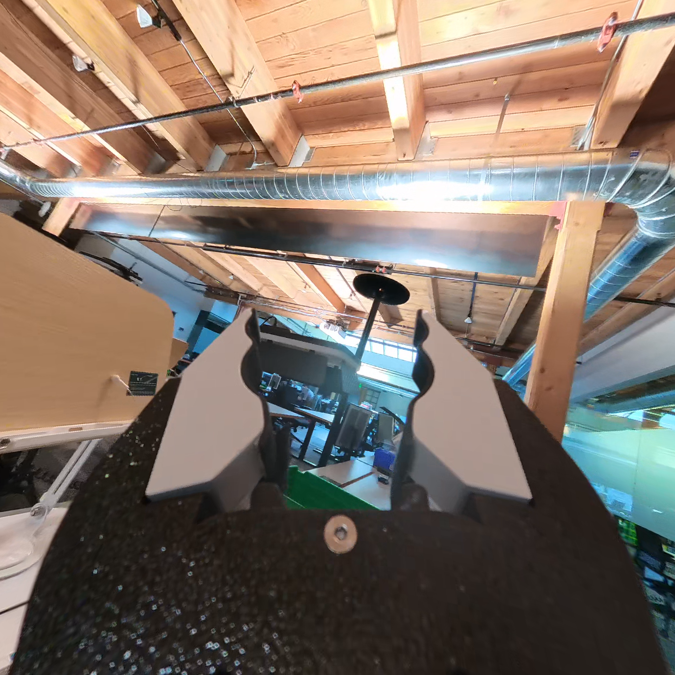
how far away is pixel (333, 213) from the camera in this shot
Roughly 2.90 m.
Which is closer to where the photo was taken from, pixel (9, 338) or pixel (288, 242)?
I'd say pixel (9, 338).
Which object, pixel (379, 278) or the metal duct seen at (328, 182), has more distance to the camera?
The metal duct seen at (328, 182), I'd say.
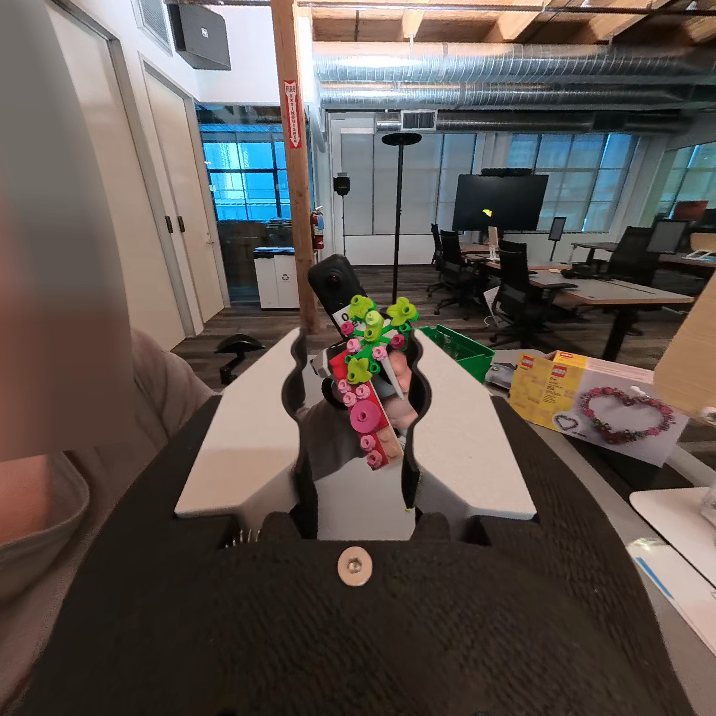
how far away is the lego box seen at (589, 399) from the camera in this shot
Roughly 0.53 m.
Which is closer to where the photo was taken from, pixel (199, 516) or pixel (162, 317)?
I'd say pixel (199, 516).
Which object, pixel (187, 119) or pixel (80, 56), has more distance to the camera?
Pixel (187, 119), I'd say.
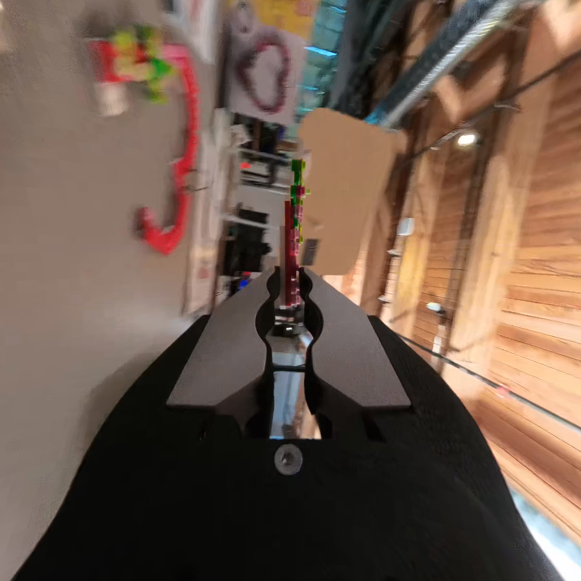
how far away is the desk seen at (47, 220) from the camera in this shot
Roughly 0.11 m.
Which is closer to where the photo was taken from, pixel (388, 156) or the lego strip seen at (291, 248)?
I'd say the lego strip seen at (291, 248).
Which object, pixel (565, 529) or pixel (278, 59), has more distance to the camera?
Pixel (565, 529), I'd say.
